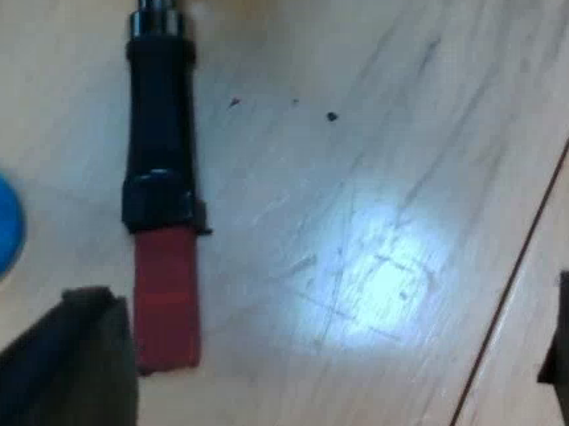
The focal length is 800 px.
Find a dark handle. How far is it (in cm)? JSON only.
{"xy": [160, 195], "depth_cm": 27.8}
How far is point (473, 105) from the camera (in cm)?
31.4
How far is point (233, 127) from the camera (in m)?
0.310
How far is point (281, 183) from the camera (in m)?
0.306
